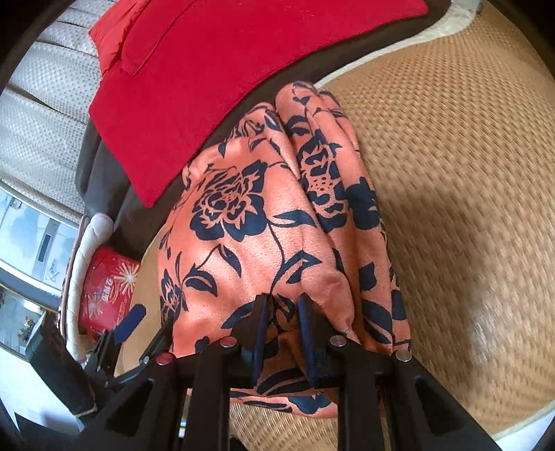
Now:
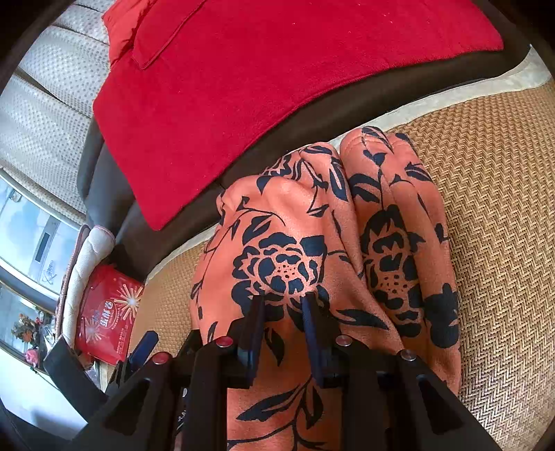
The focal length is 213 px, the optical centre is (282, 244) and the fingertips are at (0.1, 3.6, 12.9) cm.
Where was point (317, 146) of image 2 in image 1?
[257, 106]
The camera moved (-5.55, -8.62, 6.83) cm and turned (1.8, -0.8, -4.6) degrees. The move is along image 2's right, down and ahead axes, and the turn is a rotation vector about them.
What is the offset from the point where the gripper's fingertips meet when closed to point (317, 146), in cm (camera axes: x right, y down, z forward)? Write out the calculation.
In image 1: (257, 106)
Lens distortion: too large to triangulate
Estimated depth ≈ 15.0 cm
Right of the camera ≈ 2.7 cm
Down from the camera ≈ -7.5 cm
Offset = (right, down, depth) - fingertips = (2.7, -7.5, 15.0) - (0.1, 3.6, 12.9) = (2.6, -11.1, 2.1) cm
Between the fingers? no
